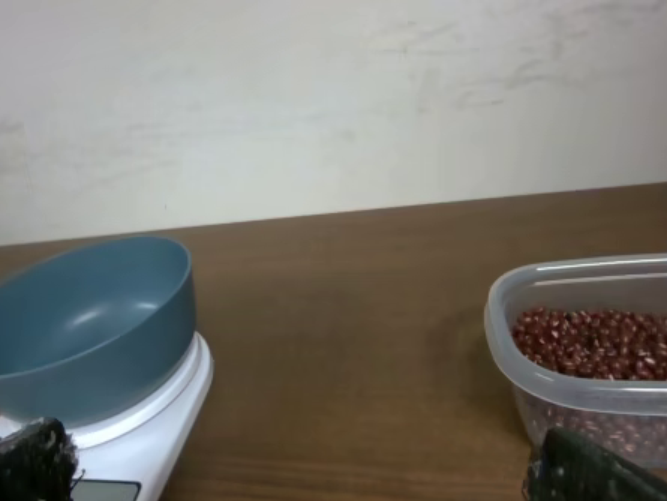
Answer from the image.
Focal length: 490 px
Distance from the claw tips to the white scale at (129, 444) is estimated at 255 mm.
